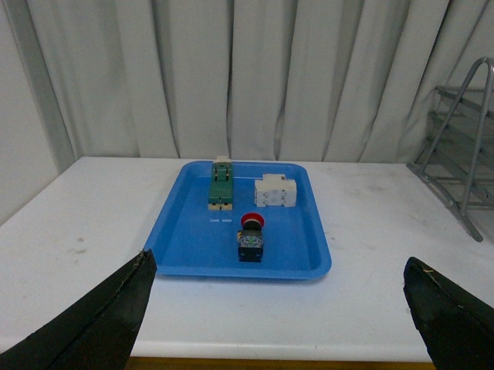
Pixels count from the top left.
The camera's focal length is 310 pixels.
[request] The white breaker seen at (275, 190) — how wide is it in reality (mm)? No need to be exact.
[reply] 78 millimetres, roughly.
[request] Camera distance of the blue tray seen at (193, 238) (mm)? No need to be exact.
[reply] That's 507 millimetres.
